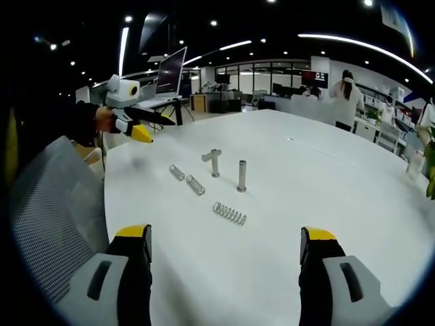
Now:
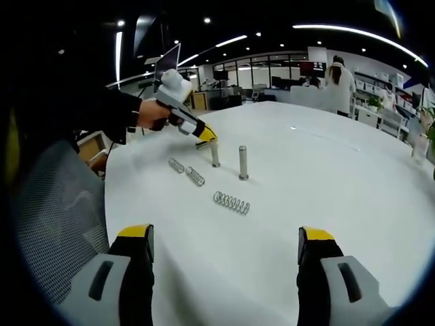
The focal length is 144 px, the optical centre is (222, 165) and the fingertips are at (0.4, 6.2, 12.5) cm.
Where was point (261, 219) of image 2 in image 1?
[257, 232]
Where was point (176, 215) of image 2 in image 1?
[176, 223]
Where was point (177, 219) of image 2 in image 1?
[176, 227]
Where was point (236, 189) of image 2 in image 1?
[234, 201]
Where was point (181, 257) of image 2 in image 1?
[180, 265]
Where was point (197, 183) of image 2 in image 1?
[197, 192]
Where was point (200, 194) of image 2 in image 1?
[200, 203]
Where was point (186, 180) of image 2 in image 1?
[186, 189]
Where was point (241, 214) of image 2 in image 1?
[238, 225]
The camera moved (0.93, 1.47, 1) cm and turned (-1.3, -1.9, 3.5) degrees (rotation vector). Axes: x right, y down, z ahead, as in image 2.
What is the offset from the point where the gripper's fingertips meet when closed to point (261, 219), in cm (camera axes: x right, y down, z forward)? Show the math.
Same point in image 1: (257, 232)
Lens distortion: small
Without the rotation = (257, 232) rotated by (1.3, 1.9, -3.5) degrees = (266, 226)
Disparity in y = 226 - 219 = 7 px, too small to triangulate
Depth ≈ 17.0 cm
Right of the camera ≈ 4.9 cm
Down from the camera ≈ 6.9 cm
Offset = (right, down, depth) - fingertips = (4.9, 6.9, 17.0) - (0.4, 6.2, 12.5) = (4.5, 0.7, 4.5) cm
If I closed now, would that point be between the fingertips? no
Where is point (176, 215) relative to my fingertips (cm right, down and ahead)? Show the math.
Same point in image 1: (176, 223)
Lens distortion: small
Without the rotation = (176, 223) rotated by (1.3, 1.9, -3.5) degrees = (185, 221)
Disparity in x = 185 - 176 = 9 px, too small to triangulate
Depth ≈ 19.0 cm
Right of the camera ≈ -6.6 cm
Down from the camera ≈ 7.1 cm
Offset = (right, down, depth) - fingertips = (-6.6, 7.1, 19.0) - (0.4, 6.2, 12.5) = (-7.0, 0.9, 6.5) cm
If I closed now, would that point be between the fingertips? no
